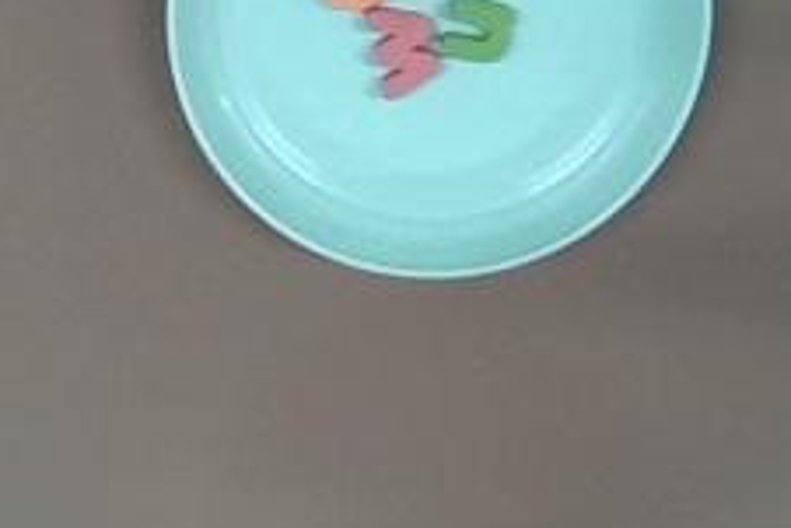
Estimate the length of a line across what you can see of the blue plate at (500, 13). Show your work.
Actual span ≈ 19.7 cm
Opposite edges: (169, 13), (708, 13)
Span in pixels = 708 - 169 = 539 px
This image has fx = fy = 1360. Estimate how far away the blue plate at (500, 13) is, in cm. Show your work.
Distance from the camera = focal length * actual span / span in pixels = 1360 * 19.7 / 539 = 49.7 cm
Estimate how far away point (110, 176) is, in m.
0.545
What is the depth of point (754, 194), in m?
0.542
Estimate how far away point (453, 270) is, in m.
0.531
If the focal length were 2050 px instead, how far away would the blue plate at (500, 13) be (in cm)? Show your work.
Distance from the camera = focal length * actual span / span in pixels = 2050 * 19.7 / 539 = 74.9 cm
